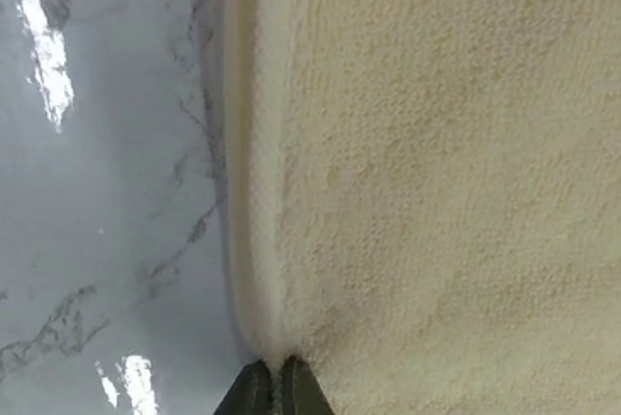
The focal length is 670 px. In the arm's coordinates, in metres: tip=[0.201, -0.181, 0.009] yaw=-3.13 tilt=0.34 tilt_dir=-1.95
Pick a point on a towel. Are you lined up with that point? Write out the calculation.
Towel: at (520, 112)
Going straight down, the gripper lands at: (273, 380)
Error right in the image ≈ 0.045 m
Error up in the image ≈ 0.060 m
Image right, in the arm's axes = (cos(yaw), sin(yaw)) = (cos(-3.13), sin(-3.13)) = (-1.000, -0.012)
Image up, in the arm's axes = (-sin(yaw), cos(yaw)) = (0.012, -1.000)
Move = error right * image right + error up * image up = 0.045 * (-1.000, -0.012) + 0.060 * (0.012, -1.000) = (-0.044, -0.061) m
Target = tip + move = (0.201, -0.181) + (-0.044, -0.061) = (0.157, -0.242) m
Distance to move = sqrt((-0.044)^2 + (-0.061)^2) = 0.075 m
Lined up (within 0.02 m)? 0.075 >= 0.02, so no
